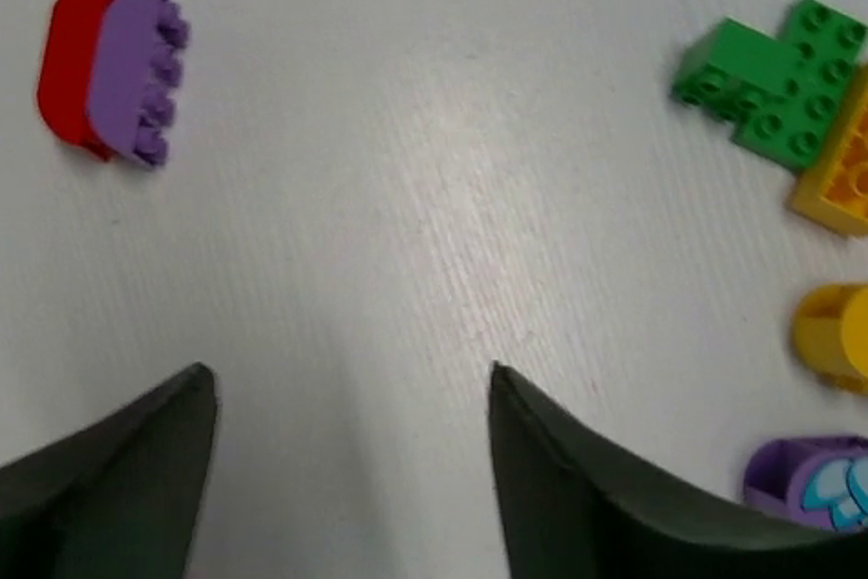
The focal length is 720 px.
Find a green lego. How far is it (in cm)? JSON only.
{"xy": [826, 41], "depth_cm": 28.4}
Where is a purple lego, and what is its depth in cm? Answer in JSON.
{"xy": [145, 35], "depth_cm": 25.8}
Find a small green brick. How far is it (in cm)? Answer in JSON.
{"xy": [733, 72], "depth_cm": 26.4}
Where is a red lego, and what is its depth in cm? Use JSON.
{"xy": [79, 10], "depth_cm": 25.7}
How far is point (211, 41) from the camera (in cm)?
28.9
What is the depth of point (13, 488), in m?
0.08
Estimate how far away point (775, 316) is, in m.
0.29
